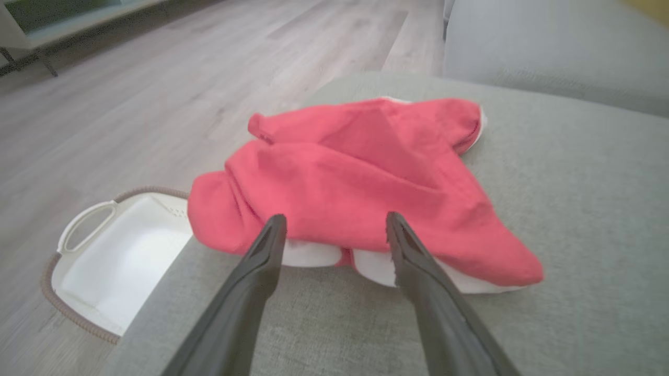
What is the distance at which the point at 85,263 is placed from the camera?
42.1 cm

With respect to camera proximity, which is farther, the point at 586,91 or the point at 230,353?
the point at 586,91

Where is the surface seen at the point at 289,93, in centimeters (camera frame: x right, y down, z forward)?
(-18.6, -43.3, 103.9)

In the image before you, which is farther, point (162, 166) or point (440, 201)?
point (162, 166)

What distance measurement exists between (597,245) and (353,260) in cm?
15.7

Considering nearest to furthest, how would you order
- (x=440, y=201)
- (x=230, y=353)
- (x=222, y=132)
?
1. (x=230, y=353)
2. (x=440, y=201)
3. (x=222, y=132)

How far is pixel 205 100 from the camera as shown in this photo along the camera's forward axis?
1006 millimetres

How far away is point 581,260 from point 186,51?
1.736 m

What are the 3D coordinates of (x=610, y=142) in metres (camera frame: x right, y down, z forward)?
(0.255, -0.053, 0.223)

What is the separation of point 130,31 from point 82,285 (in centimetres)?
192.8

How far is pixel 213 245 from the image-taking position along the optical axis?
132 mm

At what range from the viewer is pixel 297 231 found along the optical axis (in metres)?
0.116

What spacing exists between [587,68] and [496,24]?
0.244m

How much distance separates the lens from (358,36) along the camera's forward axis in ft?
4.910

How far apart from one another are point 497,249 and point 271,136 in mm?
153

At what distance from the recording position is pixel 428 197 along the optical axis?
5.59 inches

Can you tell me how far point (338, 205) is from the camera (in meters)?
0.119

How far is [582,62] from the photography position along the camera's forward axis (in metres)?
0.422

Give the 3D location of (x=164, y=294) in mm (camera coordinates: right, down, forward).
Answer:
(-111, 62, 163)

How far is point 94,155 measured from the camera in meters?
0.790

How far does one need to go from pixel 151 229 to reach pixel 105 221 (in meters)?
0.076

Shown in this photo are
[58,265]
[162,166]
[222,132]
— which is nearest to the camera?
[58,265]

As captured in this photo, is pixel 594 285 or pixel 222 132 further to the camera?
pixel 222 132
